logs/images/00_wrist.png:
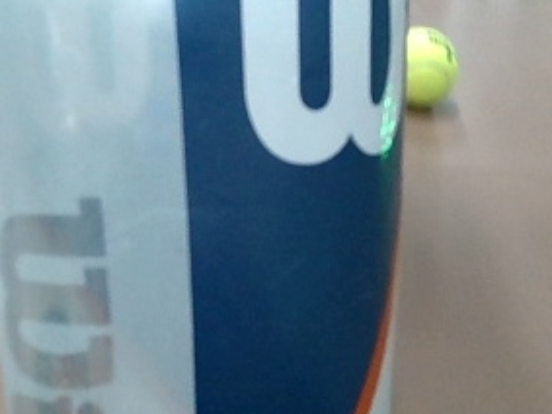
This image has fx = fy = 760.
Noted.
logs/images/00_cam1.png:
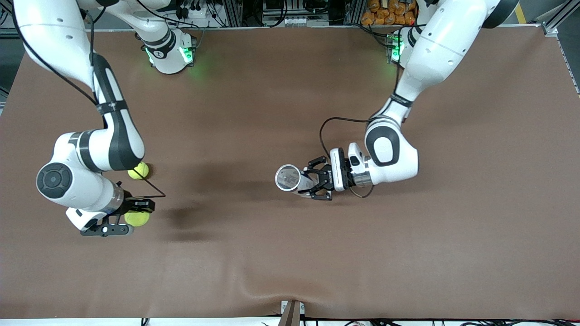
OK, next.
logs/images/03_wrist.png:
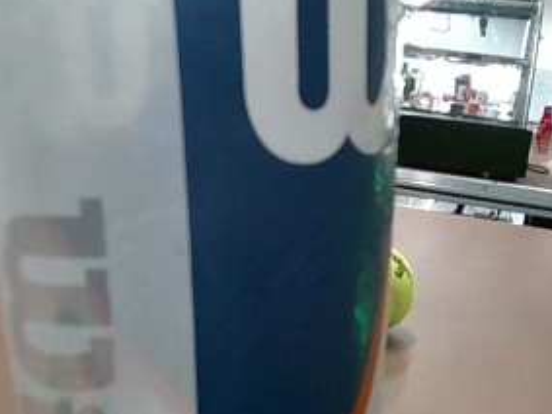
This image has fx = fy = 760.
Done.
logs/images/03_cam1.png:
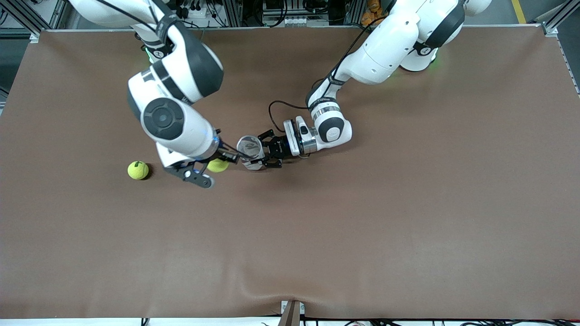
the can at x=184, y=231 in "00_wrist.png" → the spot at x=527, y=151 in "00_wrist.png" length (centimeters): 60.3
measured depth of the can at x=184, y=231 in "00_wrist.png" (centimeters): 8.4
